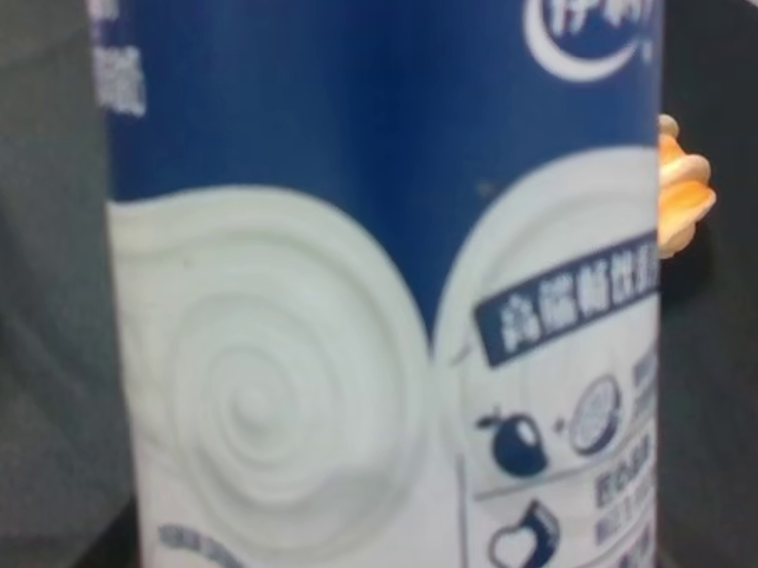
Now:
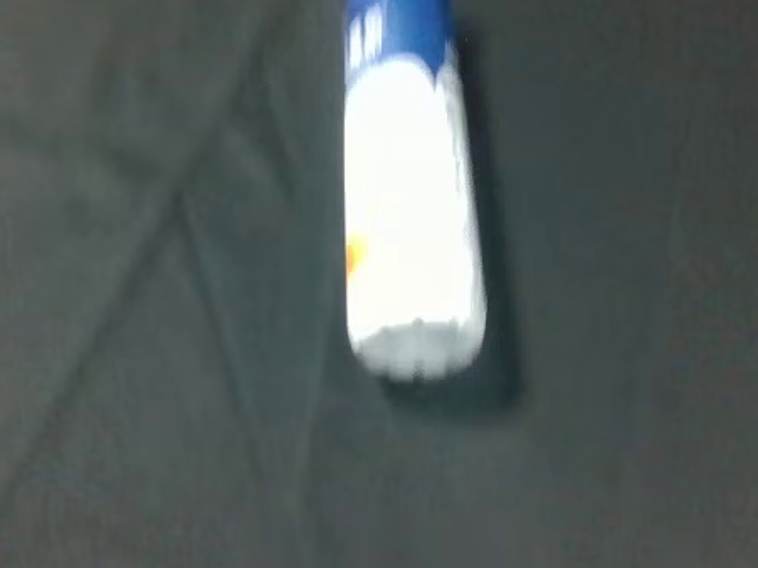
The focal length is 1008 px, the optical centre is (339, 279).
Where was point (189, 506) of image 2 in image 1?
out of view
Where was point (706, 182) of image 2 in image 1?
out of view
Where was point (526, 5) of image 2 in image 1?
out of view
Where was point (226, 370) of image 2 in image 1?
out of view
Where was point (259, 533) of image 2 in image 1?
out of view
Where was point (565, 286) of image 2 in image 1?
out of view
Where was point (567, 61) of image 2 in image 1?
out of view
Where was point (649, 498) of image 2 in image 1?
out of view
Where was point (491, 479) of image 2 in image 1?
out of view
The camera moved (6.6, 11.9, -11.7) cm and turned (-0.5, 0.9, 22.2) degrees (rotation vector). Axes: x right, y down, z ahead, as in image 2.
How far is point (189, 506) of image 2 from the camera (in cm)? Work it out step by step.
Match in image 1: out of view, so can't triangulate
Depth by eye ≈ 35.8 cm
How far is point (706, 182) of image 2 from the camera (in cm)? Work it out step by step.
Match in image 1: out of view, so can't triangulate
Depth by eye ≈ 41.4 cm
